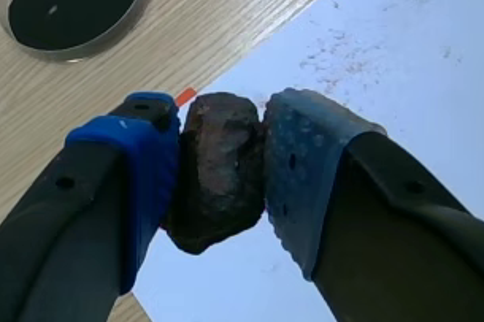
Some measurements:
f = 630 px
the brown rock seen at [215, 186] maximum length = 37 millimeters
farther target (the brown rock seen at [215, 186], the white paper seen at [476, 46]) = the white paper
required jaw opening for the brown rock seen at [215, 186] = 20 millimeters
measured distance the brown rock seen at [215, 186] to the white paper seen at [476, 46] = 190 millimeters
